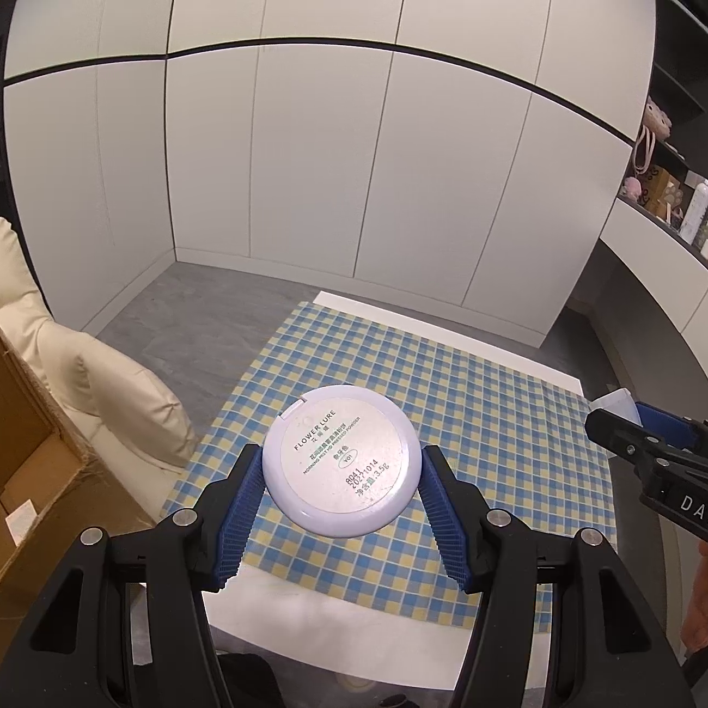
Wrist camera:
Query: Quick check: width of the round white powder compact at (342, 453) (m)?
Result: Around 0.055m.
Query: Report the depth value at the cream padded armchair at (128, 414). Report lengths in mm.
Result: Around 340mm.
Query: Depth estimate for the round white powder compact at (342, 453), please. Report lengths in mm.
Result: Around 110mm.
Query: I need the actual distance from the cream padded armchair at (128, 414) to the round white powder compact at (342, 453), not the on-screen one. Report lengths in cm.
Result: Around 34.3cm.
